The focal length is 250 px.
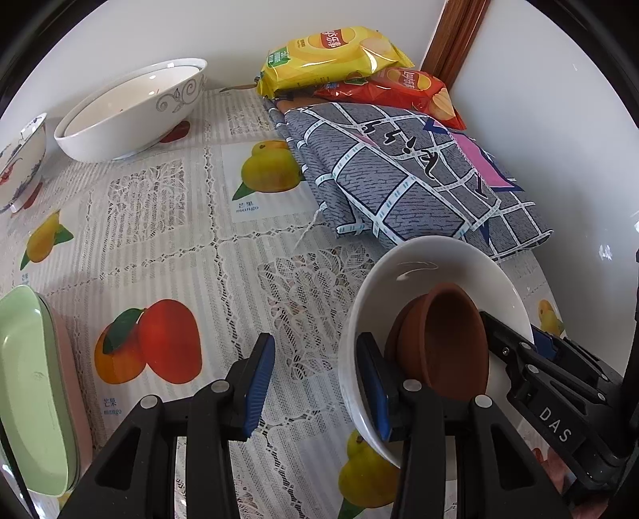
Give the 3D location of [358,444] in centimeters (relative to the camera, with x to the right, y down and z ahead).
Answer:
(2.5, 9.7, 11.9)

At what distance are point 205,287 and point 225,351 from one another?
42 millimetres

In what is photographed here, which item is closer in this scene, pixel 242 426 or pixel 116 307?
pixel 242 426

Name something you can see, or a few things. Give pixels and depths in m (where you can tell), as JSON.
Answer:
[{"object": "small brown clay dish", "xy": [447, 339], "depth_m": 0.119}, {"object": "folded grey checked fabric", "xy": [399, 176], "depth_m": 0.131}, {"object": "yellow chip bag", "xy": [332, 56]}, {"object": "blue-and-red painted bowl", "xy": [20, 160]}, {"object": "red chip bag", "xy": [403, 88], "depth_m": 0.229}, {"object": "white bowl", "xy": [423, 280], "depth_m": 0.128}]

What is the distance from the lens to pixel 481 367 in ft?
0.338

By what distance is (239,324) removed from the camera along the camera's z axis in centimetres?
13.8

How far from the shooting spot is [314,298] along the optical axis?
15.4 cm

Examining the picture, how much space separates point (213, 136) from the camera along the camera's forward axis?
210 mm

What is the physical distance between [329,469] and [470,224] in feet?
0.520

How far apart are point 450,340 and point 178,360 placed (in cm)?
15.5

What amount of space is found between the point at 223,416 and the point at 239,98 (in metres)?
0.354

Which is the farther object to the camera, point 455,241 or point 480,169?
point 480,169

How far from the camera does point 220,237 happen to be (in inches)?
6.29

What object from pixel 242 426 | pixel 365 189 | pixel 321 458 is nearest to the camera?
pixel 242 426

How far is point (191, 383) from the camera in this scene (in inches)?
4.65

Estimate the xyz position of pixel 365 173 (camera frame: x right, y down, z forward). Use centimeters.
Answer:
(3.1, -6.5, 14.0)

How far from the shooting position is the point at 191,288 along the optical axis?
0.465ft

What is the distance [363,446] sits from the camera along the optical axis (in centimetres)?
11.8
